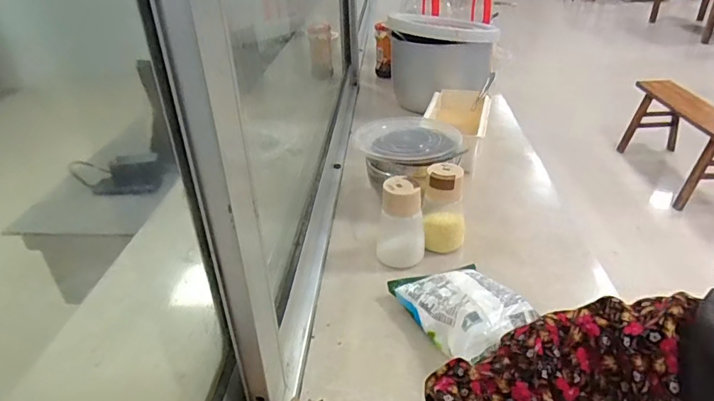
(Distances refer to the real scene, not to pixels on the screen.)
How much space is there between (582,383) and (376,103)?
0.942 metres

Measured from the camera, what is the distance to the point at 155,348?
51.2cm

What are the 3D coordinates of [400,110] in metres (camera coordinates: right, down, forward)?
(0.099, -0.204, 1.092)

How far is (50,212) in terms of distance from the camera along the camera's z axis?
3.798 ft

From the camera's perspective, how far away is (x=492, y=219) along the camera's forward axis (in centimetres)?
69.8

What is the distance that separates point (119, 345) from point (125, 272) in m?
0.108

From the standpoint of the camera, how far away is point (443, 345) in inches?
19.37

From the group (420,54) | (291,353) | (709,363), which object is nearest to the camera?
(709,363)

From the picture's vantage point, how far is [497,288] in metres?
0.503

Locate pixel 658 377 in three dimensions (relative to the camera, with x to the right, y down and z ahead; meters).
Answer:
(0.180, 0.106, 0.288)

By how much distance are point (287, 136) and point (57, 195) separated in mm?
629

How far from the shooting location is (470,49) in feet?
3.221

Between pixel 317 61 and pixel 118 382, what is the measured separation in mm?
1033

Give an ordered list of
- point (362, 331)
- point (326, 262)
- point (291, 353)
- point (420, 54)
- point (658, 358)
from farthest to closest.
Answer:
point (420, 54)
point (326, 262)
point (362, 331)
point (291, 353)
point (658, 358)

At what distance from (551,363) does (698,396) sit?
0.080 meters

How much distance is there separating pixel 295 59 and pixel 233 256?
3.599 ft

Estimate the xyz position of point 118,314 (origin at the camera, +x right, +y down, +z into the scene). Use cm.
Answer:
(-27.0, 13.0, 54.6)

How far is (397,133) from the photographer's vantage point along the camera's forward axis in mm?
766

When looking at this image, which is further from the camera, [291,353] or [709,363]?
[291,353]

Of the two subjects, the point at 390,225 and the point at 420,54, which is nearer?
the point at 390,225

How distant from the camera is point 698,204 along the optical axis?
8.010 feet

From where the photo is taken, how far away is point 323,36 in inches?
51.22

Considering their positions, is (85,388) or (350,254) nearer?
(85,388)
